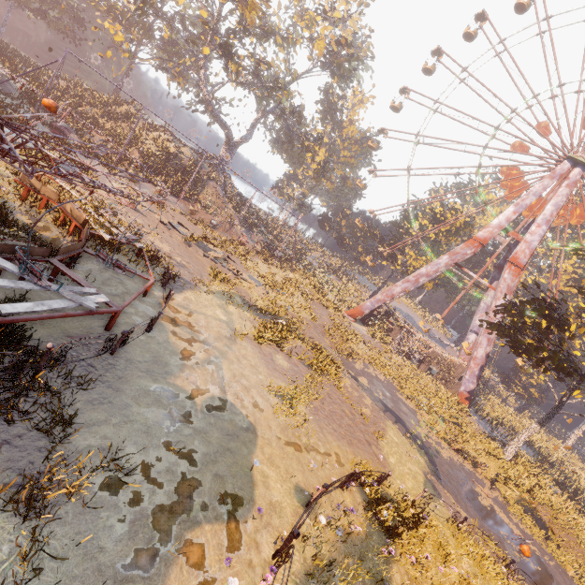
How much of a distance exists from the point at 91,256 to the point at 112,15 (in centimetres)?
5459

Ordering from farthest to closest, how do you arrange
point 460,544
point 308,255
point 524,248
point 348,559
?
point 308,255
point 524,248
point 460,544
point 348,559

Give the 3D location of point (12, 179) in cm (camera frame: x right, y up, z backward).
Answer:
(-1240, 501, -1318)

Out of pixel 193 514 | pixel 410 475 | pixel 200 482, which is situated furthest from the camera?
pixel 410 475

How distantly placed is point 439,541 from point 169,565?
9.52 m

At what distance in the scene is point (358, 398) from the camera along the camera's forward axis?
1736cm

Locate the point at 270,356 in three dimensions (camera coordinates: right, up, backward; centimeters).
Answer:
(-112, -317, -1485)

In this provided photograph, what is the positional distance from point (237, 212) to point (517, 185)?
33200 millimetres

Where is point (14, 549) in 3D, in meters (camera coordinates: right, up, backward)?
(-4.21, -3.90, -4.48)

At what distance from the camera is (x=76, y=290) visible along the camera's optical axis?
8736 millimetres

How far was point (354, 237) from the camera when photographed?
60.7m

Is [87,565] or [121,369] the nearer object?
[87,565]

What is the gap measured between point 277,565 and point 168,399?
16.2ft

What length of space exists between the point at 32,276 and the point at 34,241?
511 centimetres

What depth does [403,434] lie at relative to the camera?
1715cm

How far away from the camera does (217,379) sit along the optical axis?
35.8 feet

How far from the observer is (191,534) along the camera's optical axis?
243 inches

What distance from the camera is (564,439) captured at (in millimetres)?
58274

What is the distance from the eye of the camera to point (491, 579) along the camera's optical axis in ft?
33.0

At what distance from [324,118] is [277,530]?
63.0 meters

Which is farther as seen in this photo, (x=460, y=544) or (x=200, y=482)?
(x=460, y=544)

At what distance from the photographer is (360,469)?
11528 mm

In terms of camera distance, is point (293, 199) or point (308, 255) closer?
point (308, 255)
